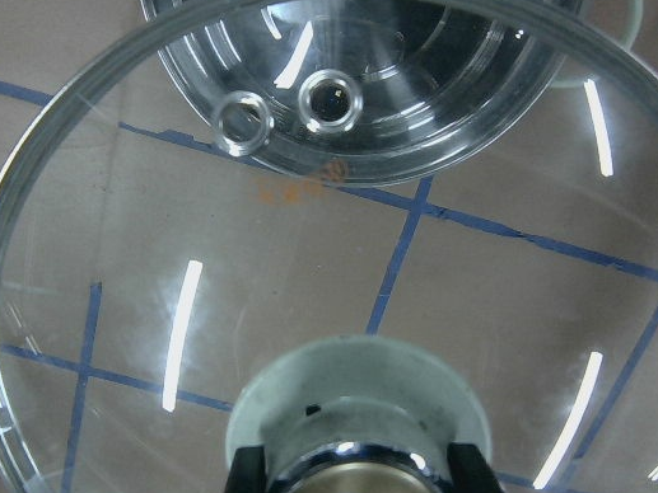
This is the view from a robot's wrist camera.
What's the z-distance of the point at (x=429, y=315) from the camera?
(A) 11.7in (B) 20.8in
B
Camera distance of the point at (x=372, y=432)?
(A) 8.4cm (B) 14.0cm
B
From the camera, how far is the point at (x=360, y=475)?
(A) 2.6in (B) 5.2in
B
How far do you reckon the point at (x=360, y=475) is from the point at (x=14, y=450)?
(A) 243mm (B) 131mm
B
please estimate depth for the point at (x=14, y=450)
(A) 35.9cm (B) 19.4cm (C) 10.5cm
B
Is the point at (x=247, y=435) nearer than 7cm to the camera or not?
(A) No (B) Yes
A
